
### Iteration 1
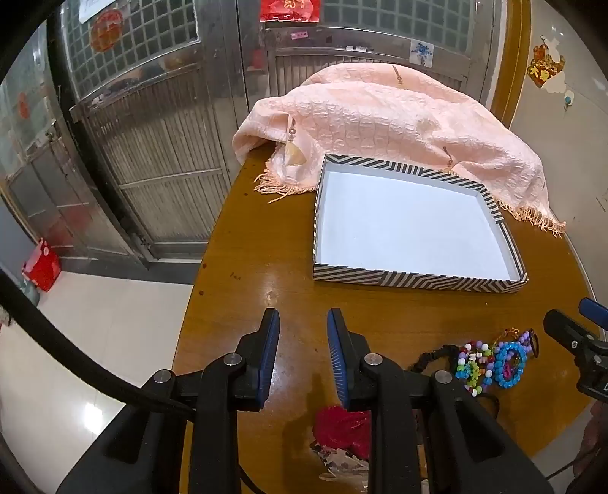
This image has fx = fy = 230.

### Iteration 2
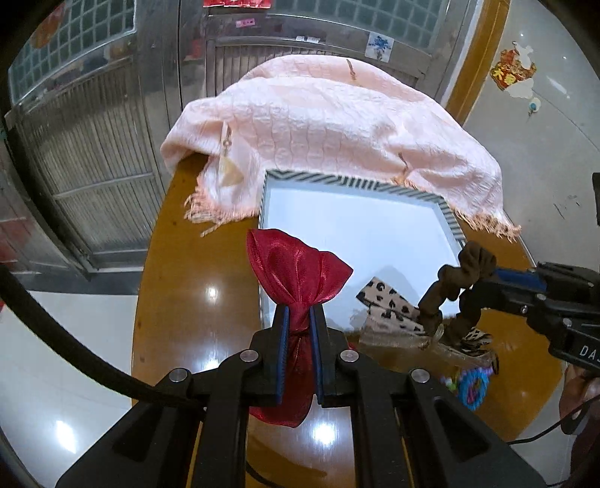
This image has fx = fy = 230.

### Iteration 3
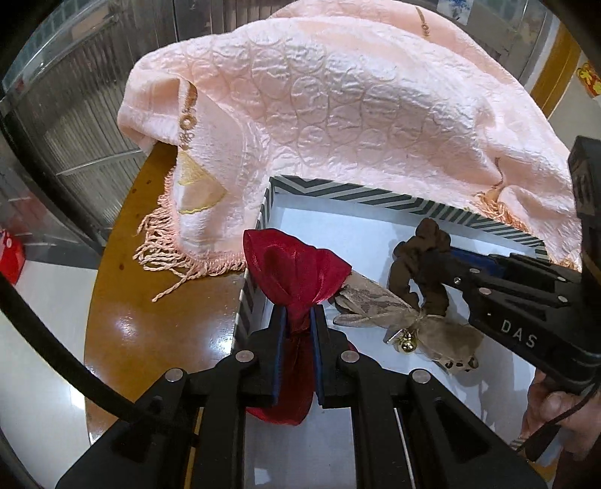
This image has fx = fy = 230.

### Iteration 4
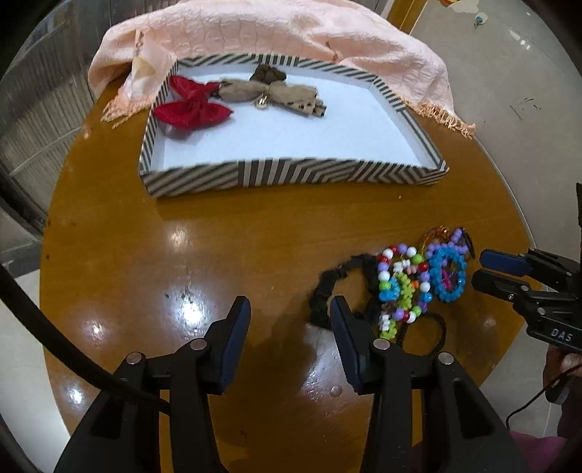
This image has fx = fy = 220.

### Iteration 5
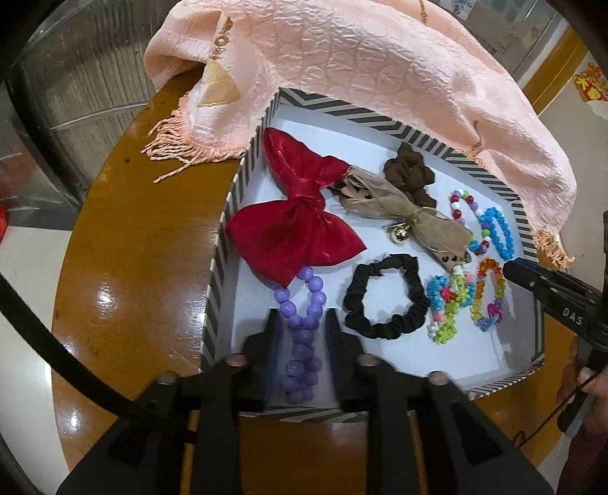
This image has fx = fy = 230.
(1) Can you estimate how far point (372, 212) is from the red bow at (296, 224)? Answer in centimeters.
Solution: 6.0 centimetres.
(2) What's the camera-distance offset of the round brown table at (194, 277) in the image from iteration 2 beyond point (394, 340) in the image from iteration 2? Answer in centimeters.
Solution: 11.4 centimetres.
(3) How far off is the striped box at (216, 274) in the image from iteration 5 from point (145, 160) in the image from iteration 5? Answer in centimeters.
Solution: 14.6 centimetres.
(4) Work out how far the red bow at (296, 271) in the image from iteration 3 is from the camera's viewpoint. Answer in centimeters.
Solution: 12.5 centimetres.
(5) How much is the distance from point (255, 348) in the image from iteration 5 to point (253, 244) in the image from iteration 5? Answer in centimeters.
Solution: 5.1 centimetres.
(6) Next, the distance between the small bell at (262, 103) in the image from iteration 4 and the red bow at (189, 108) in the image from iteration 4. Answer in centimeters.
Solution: 8.7 centimetres.
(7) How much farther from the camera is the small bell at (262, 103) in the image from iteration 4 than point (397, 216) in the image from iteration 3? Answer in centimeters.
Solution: 4.8 centimetres.
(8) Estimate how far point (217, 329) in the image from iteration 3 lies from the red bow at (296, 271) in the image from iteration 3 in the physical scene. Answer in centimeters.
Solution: 7.4 centimetres.
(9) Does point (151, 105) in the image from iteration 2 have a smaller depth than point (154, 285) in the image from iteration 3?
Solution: No.
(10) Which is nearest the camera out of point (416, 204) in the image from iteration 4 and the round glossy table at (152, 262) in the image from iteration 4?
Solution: The round glossy table at (152, 262) in the image from iteration 4.
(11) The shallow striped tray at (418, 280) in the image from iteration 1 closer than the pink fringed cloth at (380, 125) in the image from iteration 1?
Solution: Yes.
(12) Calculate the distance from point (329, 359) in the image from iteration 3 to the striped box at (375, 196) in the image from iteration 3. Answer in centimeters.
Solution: 12.3 centimetres.
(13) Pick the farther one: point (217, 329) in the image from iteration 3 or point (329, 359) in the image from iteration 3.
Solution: Point (217, 329) in the image from iteration 3.
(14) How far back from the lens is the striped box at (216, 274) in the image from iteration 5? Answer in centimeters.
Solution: 10.7 centimetres.
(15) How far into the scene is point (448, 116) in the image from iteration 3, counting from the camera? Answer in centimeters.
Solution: 13.8 centimetres.
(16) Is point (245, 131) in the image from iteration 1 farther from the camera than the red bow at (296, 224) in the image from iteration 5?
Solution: Yes.
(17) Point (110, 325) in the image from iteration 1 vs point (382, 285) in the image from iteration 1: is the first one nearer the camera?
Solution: No.
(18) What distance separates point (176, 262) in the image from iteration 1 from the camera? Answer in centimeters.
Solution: 129.7 centimetres.
